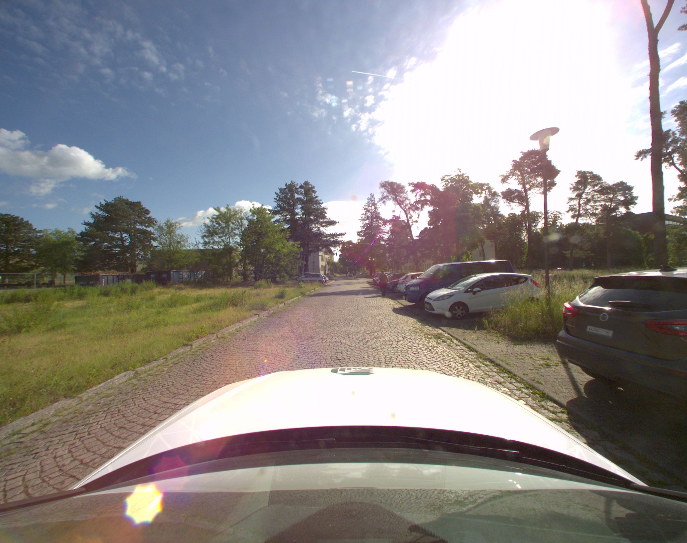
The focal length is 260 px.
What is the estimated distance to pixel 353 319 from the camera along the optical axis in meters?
8.51

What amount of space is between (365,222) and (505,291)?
7055 centimetres

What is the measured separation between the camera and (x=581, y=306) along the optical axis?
3.21m

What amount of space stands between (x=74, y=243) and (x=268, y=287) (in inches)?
2501

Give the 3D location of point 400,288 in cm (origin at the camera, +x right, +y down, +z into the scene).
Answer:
(337, 120, 1669)

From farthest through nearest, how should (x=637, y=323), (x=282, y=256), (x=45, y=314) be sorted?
(x=282, y=256)
(x=45, y=314)
(x=637, y=323)

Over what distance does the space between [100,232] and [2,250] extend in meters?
22.8

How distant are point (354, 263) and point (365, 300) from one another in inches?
2443

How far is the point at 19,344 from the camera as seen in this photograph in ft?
18.9

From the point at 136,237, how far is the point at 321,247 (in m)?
40.9

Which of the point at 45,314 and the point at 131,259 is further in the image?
the point at 131,259

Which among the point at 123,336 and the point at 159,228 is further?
the point at 159,228

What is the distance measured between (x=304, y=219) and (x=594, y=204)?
58434 mm

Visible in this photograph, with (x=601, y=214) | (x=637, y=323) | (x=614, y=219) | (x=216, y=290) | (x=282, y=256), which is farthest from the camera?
(x=601, y=214)

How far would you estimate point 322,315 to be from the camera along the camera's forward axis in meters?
9.36

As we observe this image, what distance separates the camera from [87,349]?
5640 millimetres

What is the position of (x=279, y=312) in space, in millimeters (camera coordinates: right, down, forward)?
(-2989, 1818, 11217)

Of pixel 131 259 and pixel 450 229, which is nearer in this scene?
pixel 450 229

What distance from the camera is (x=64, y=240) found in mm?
57128

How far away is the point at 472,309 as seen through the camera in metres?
8.56

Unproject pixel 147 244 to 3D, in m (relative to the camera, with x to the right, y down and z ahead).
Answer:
(-49.06, -6.08, 62.88)

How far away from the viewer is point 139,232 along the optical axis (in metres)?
55.9

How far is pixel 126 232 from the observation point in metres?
53.5
